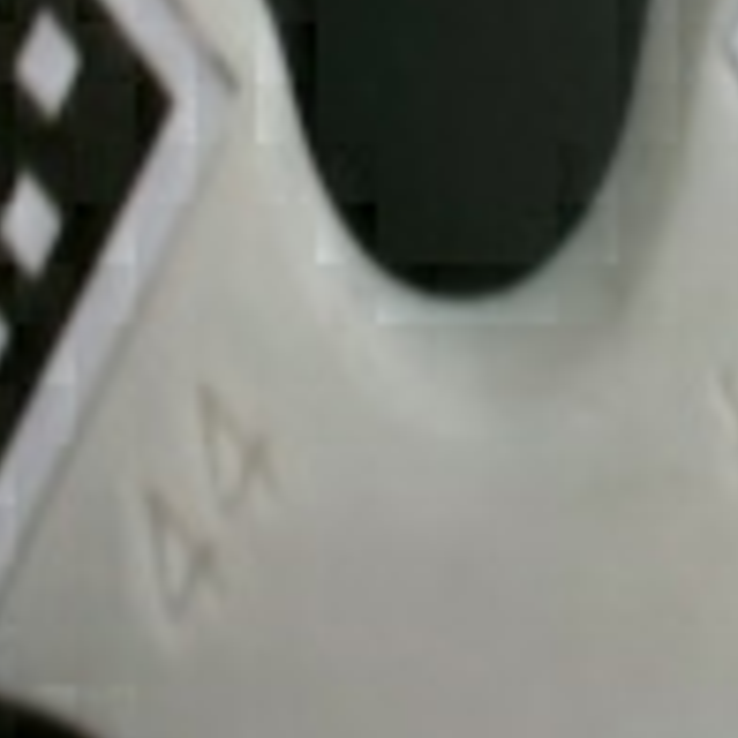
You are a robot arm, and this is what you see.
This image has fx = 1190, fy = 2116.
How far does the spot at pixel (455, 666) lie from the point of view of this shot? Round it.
0.08 meters.
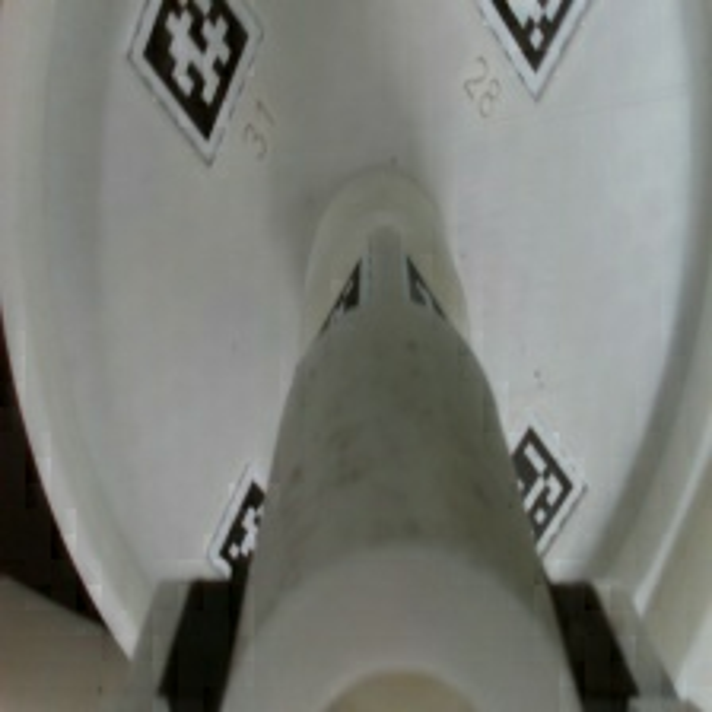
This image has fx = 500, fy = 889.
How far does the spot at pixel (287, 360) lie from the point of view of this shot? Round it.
0.15 meters.
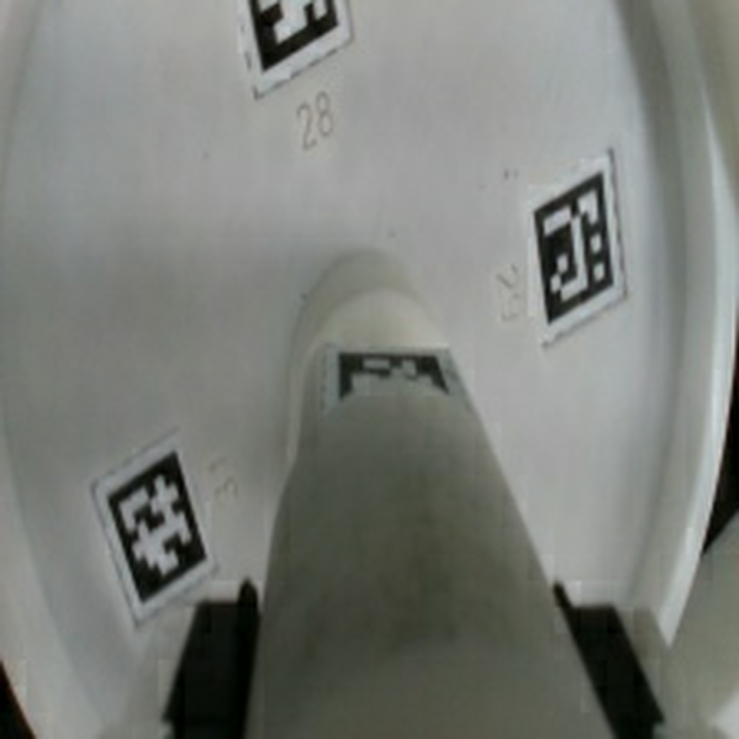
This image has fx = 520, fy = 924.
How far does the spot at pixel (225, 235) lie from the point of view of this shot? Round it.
0.14 meters.
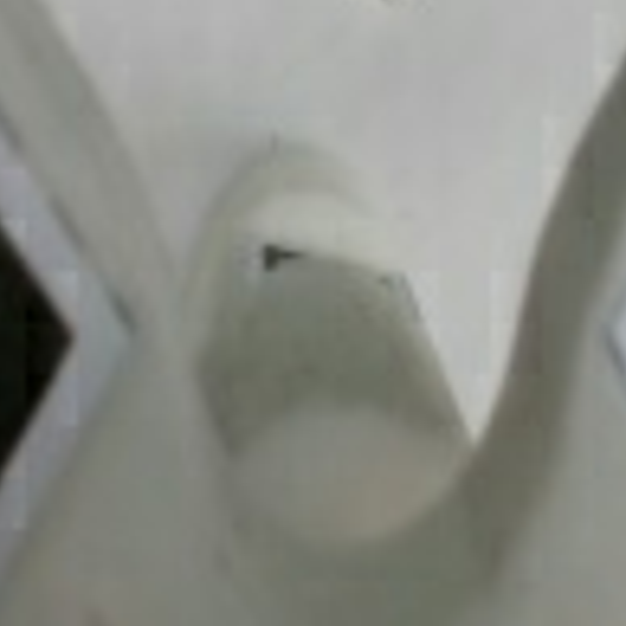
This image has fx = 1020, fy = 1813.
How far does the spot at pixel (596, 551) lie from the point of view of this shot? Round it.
0.06 meters.
